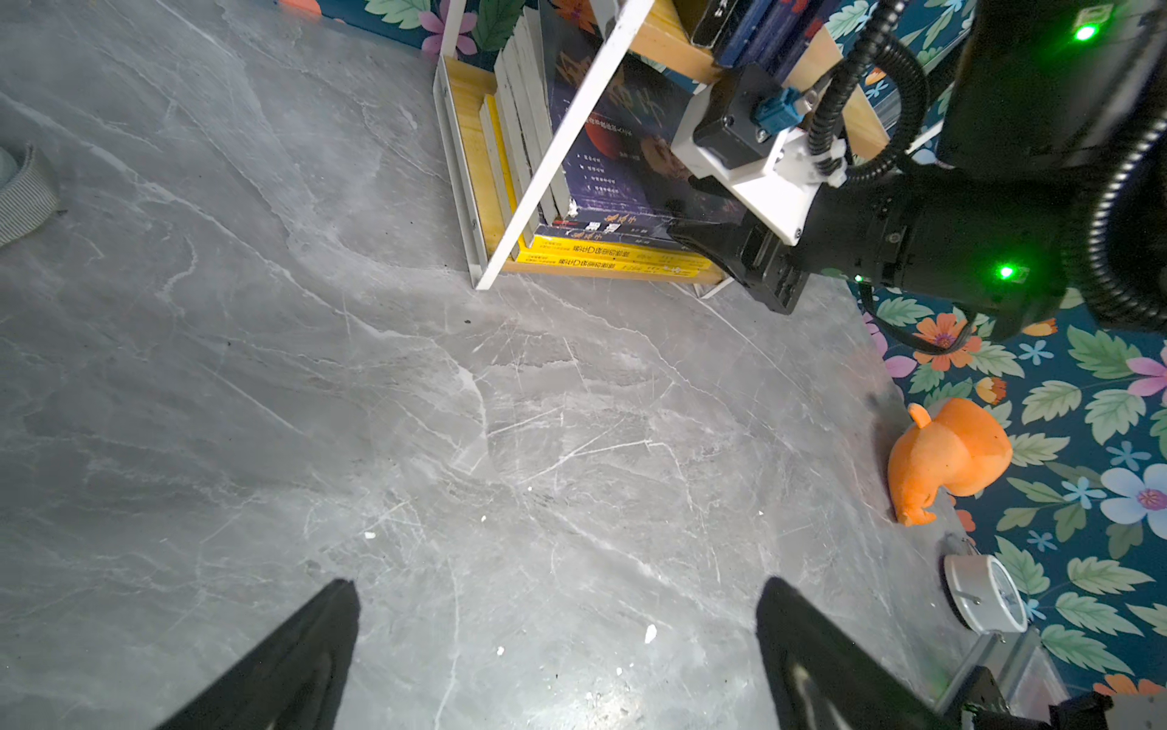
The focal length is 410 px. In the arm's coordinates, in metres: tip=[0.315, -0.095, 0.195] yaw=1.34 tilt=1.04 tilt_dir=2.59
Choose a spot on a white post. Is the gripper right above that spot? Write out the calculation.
White post: at (597, 84)
Where the gripper would land: (406, 608)
Offset right in the picture: about 0.017 m
Offset up in the picture: about 0.197 m
Picture right, in the arm's axes = (cos(yaw), sin(yaw)) = (cos(1.34), sin(1.34)) = (0.229, 0.973)
Picture up, in the arm's axes = (-sin(yaw), cos(yaw)) = (-0.973, 0.229)
Move = offset right * picture right + offset up * picture up = 0.017 * (0.229, 0.973) + 0.197 * (-0.973, 0.229) = (-0.188, 0.062) m
New position = tip + move = (0.315, -0.095) + (-0.188, 0.062) = (0.127, -0.033) m
Distance to move = sqrt((-0.188)^2 + 0.062^2) = 0.198 m
Lined up (within 0.02 m)? 0.198 >= 0.02, so no
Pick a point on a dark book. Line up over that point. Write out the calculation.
Dark book: at (629, 188)
Where the gripper would land: (406, 608)
Offset right in the picture: about 0.099 m
Offset up in the picture: about 0.260 m
Picture right, in the arm's axes = (cos(yaw), sin(yaw)) = (cos(1.34), sin(1.34)) = (0.229, 0.973)
Picture up, in the arm's axes = (-sin(yaw), cos(yaw)) = (-0.973, 0.229)
Move = offset right * picture right + offset up * picture up = 0.099 * (0.229, 0.973) + 0.260 * (-0.973, 0.229) = (-0.230, 0.156) m
New position = tip + move = (0.315, -0.095) + (-0.230, 0.156) = (0.085, 0.061) m
Distance to move = sqrt((-0.230)^2 + 0.156^2) = 0.278 m
Lined up before the move (within 0.02 m)? 0.278 >= 0.02, so no
